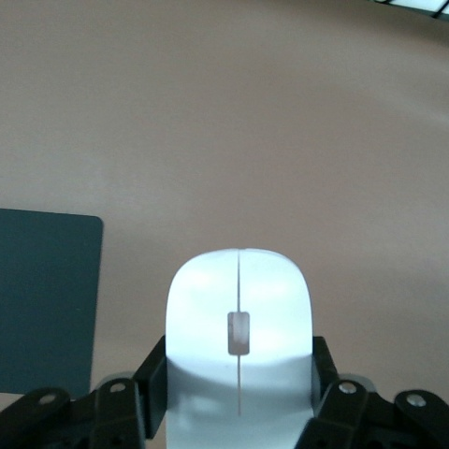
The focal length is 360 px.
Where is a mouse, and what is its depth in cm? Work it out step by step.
Position in the image: (239, 308)
Edges: (166, 349), (311, 348)
Apparent size = √((311 - 166)² + (349 - 348)²) = 145 px
Actual size ≈ 5.6 cm
Depth = focal length · actual size / apparent size = 360 · 5.6 / 145 = 13.9 cm
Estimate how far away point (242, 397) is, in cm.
13.5
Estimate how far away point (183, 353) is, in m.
0.14
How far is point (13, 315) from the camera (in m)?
0.41
